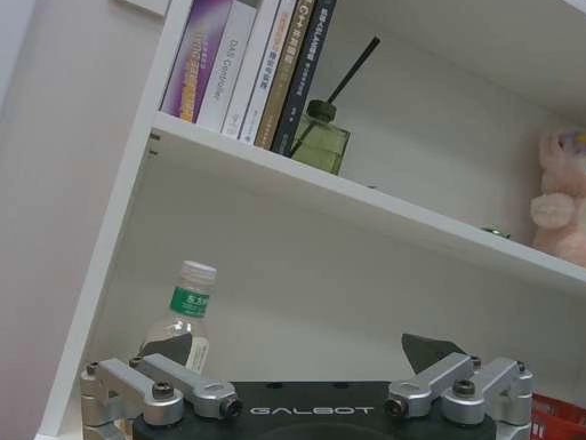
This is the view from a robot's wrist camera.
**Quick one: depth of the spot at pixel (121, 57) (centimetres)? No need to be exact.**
Close to 68 centimeters.

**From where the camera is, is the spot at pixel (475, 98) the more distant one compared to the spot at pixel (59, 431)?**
Yes

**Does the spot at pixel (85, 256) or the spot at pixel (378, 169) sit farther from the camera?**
Farther: the spot at pixel (378, 169)

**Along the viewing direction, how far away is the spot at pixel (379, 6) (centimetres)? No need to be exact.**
74 centimeters or so.

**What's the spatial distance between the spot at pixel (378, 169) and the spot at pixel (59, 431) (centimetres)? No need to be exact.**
They're about 61 centimeters apart.

